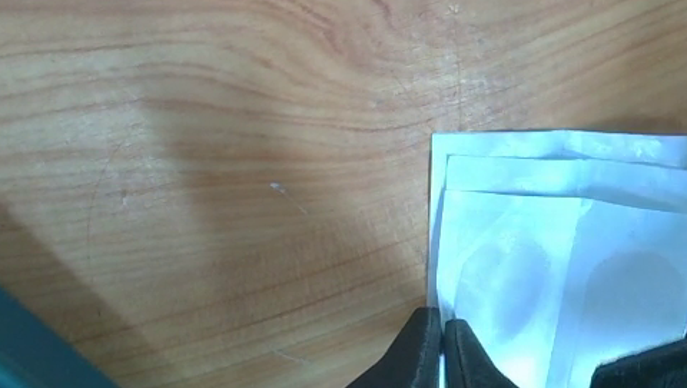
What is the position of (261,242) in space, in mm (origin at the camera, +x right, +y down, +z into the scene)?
(-17, 11, 137)

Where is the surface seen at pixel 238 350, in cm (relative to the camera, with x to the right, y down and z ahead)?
(-2.3, 3.6, 14.3)

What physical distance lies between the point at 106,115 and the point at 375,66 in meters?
0.052

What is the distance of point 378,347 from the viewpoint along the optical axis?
0.148 meters

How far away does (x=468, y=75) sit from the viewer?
133 mm

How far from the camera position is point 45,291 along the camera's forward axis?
133 millimetres

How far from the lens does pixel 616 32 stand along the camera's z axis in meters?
0.134

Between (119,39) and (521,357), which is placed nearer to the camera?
(119,39)

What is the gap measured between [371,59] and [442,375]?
0.217 ft

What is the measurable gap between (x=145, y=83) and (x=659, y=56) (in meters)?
0.111

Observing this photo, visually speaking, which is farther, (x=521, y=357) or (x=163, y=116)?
(x=521, y=357)

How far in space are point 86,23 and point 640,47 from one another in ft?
0.374

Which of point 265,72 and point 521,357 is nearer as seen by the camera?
point 265,72

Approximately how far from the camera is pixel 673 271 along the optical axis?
0.141 meters

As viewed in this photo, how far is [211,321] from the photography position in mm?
140

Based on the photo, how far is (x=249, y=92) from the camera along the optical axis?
0.128 metres

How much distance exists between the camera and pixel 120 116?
0.414 feet

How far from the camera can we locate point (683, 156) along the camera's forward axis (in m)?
0.142

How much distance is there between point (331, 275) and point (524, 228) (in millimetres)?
46

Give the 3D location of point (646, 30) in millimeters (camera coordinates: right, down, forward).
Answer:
(69, -37, 135)
